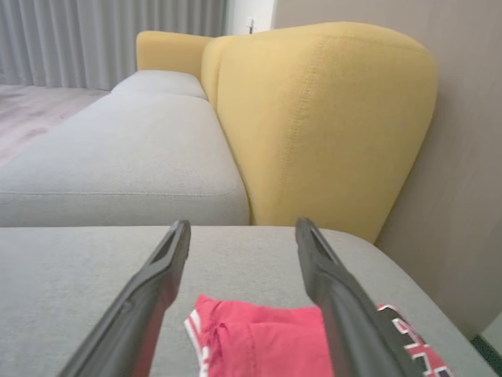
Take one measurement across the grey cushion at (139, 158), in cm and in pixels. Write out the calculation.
True span ≈ 50.3 cm
Endpoints: (13, 159), (232, 158)
Span in pixels = √((232 - 13)² + (159 - 158)²) = 219 px
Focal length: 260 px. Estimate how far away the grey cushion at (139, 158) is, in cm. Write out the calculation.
Depth = focal length · true span / span in pixels = 260 · 50.3 / 219 = 59.7 cm
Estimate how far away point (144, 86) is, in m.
1.549
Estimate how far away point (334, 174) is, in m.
0.507
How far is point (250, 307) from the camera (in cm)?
24.0
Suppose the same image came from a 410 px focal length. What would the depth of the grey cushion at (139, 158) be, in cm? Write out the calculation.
Depth = focal length · true span / span in pixels = 410 · 50.3 / 219 = 94.2 cm
